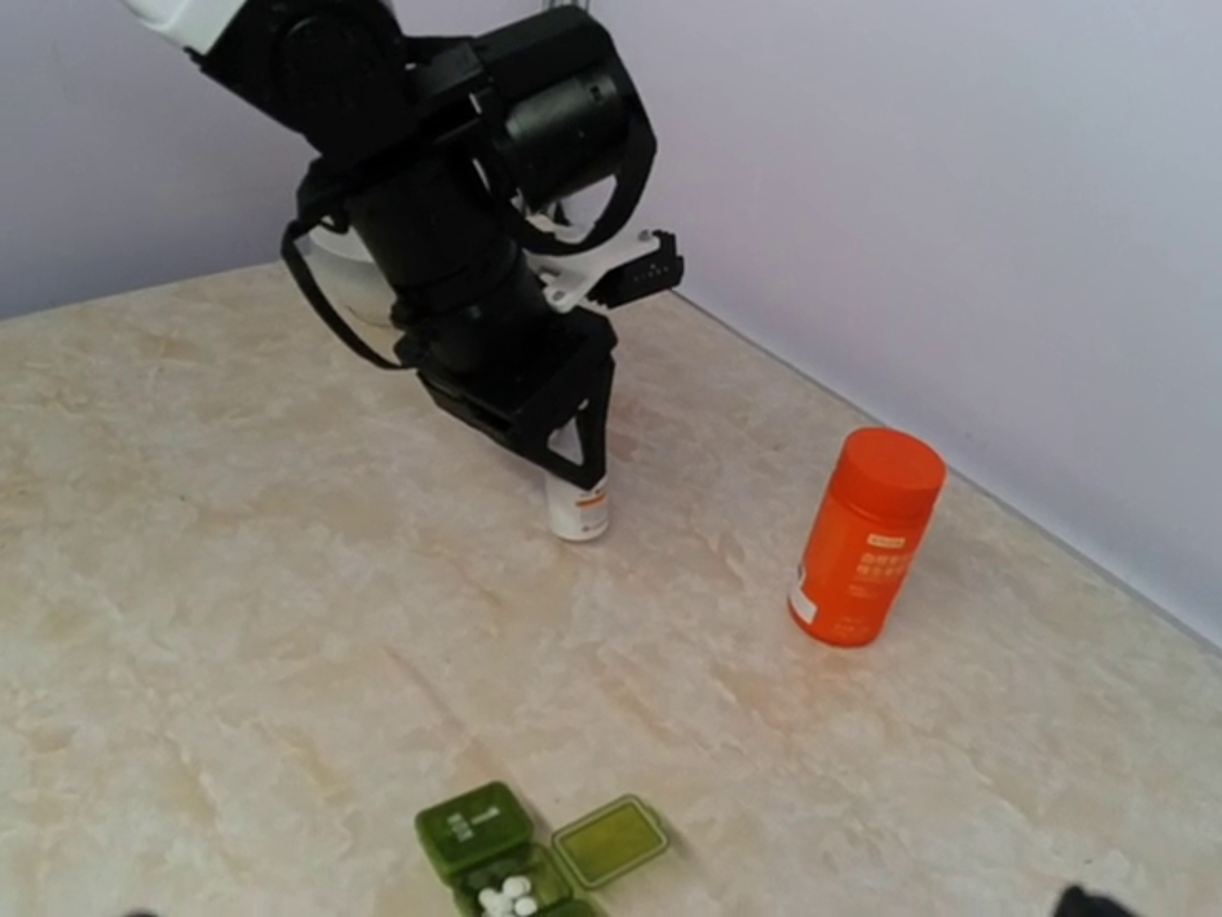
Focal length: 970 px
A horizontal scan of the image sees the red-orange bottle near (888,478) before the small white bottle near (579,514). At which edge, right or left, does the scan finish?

Left

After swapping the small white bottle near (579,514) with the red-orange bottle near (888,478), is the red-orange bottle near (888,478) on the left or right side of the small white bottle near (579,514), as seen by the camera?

Left

